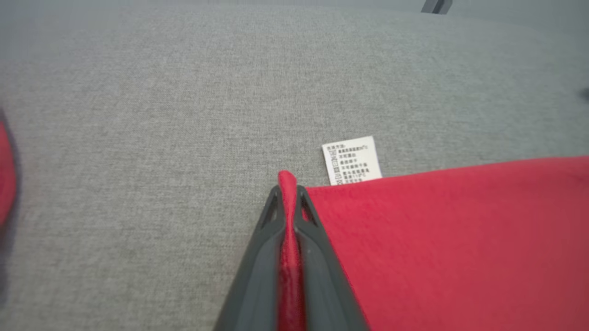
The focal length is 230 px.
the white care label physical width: 0.027 m.
